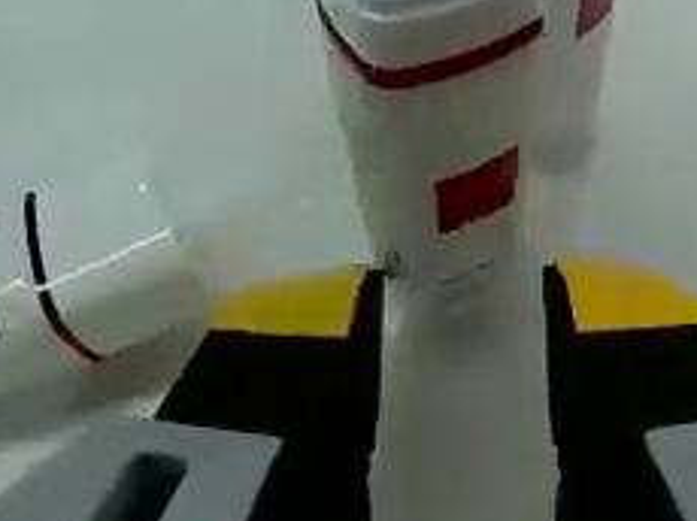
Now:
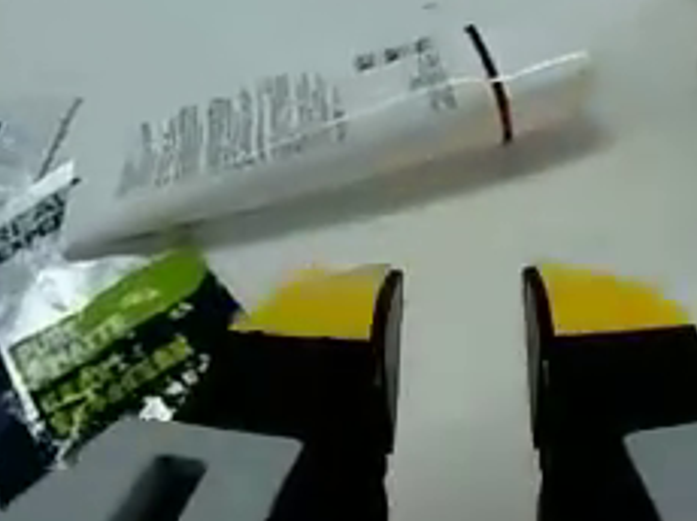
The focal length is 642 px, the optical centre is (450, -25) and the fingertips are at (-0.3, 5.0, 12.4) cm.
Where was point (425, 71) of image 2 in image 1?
out of view
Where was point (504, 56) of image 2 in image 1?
[58, 246]
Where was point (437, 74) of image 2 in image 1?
out of view
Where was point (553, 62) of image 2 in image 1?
[125, 252]
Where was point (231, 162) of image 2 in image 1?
out of view
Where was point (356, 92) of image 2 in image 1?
out of view
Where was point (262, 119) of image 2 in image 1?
out of view
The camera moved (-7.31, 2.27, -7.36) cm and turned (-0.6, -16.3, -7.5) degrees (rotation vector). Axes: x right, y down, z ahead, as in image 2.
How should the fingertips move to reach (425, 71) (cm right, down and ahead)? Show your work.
Match in image 1: out of view, so can't triangulate
Depth ≈ 19.8 cm
Right of the camera = (x - centre x) · depth / focal length = (425 - 450) · 19.8 / 642 = -0.8 cm
Down from the camera = (y - centre y) · depth / focal length = (71 - (-25)) · 19.8 / 642 = 3.0 cm
From the fingertips = (right, down, depth) - fingertips = (-0.8, 3.0, 19.8) - (-0.3, 5.0, 12.4) = (-0.5, -2.0, 7.4) cm
Between the fingers? no
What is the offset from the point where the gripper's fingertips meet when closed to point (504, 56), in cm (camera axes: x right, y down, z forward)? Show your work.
Match in image 1: (58, 246)
Lens distortion: too large to triangulate
Depth ≈ 20.2 cm
Right of the camera = (x - centre x) · depth / focal length = (504 - 450) · 20.2 / 642 = 1.7 cm
Down from the camera = (y - centre y) · depth / focal length = (56 - (-25)) · 20.2 / 642 = 2.5 cm
From the fingertips = (right, down, depth) - fingertips = (1.7, 2.5, 20.2) - (-0.3, 5.0, 12.4) = (2.0, -2.5, 7.8) cm
Between the fingers? no
